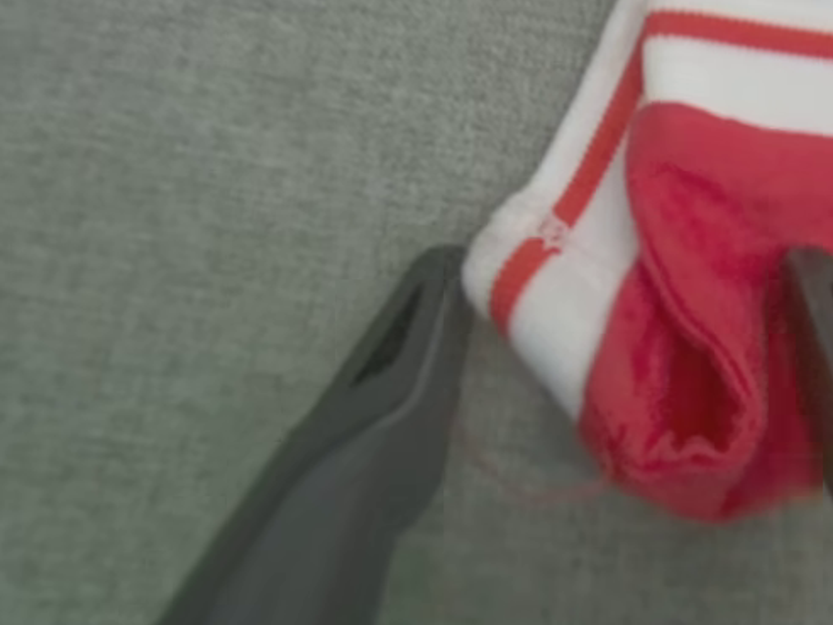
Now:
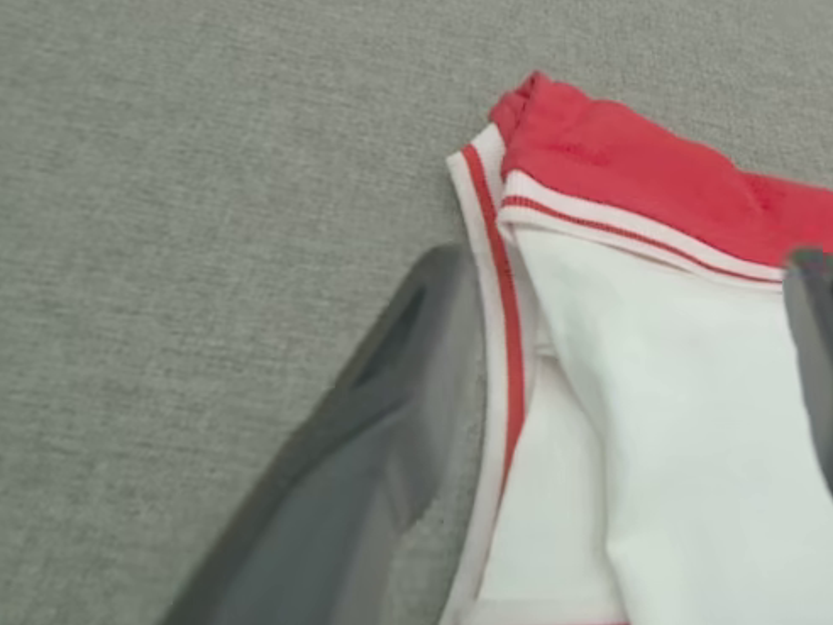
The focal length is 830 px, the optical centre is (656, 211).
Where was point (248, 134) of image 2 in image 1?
[168, 91]
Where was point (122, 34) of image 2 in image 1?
out of view
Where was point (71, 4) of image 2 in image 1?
out of view
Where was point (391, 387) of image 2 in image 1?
on the gripper
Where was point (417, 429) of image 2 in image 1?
on the gripper
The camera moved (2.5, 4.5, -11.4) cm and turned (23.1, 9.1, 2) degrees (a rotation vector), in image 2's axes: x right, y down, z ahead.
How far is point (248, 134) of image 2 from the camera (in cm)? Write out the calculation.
Match in image 1: (168, 91)
Lens distortion: small
Corrected for the turn = (168, 91) rotated by (-23.1, -9.1, -2) degrees = (-48, 461)
Shift in y = 461 − 134 = 327 px
Pixels from centre = 461 − 211 = 250 px
Depth = (focal length × move down − pixels from centre × move ahead) / shift = (830 × 4.5 − 250 × (-11.4)) / 327 = (3735 − (-2850)) / 327 = 6585 / 327 = 20.1 cm
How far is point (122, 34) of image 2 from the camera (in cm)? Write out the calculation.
Match in image 1: out of view, so can't triangulate
Depth by eye ≈ 21.2 cm
